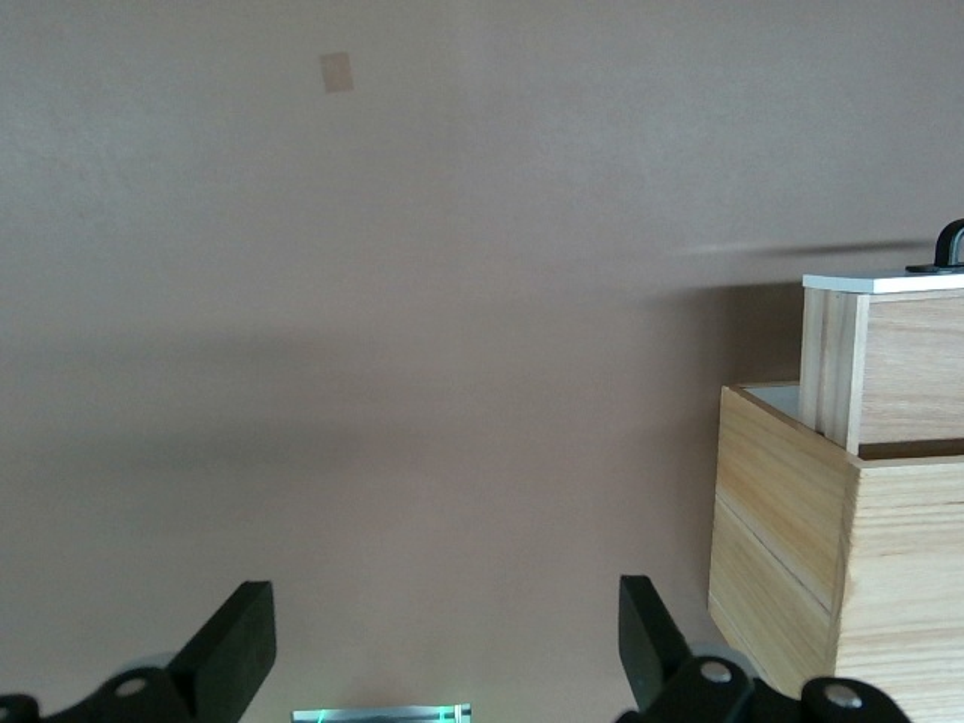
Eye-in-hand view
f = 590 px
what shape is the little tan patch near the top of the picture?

roughly square

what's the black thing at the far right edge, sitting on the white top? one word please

handle

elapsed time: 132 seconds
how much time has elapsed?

132 seconds

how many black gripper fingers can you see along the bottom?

there are two black gripper fingers.

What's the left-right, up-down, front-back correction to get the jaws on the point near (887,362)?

To get to the point near (887,362): 31.7 cm to the right, 4.2 cm up and 28.5 cm forward.

